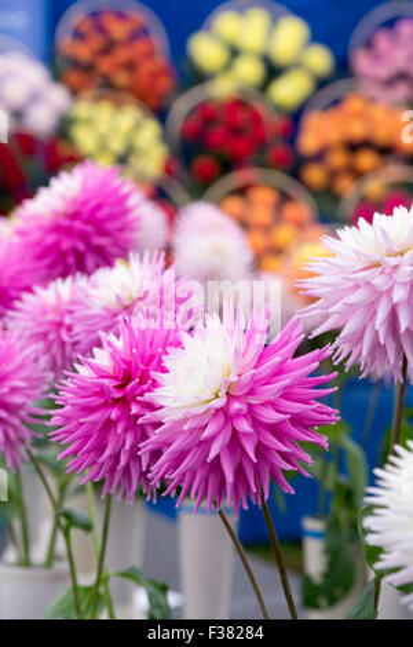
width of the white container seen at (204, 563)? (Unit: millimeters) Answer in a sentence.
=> The span of the white container seen at (204, 563) from edge to edge is 76 mm.
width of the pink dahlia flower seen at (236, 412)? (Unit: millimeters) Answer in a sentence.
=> The span of the pink dahlia flower seen at (236, 412) from edge to edge is 193 mm.
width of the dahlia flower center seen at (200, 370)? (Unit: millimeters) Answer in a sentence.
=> The span of the dahlia flower center seen at (200, 370) from edge to edge is 78 mm.
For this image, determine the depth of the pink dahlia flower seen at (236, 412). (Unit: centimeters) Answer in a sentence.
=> From where the picture was taken, the pink dahlia flower seen at (236, 412) is about 126.7 cm away.
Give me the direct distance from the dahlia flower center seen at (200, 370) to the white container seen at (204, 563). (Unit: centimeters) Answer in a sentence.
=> A straight line from the dahlia flower center seen at (200, 370) to the white container seen at (204, 563) would be 81.9 cm long.
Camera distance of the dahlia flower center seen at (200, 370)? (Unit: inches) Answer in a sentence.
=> The estimated depth of the dahlia flower center seen at (200, 370) from the camera is 50.6 in.
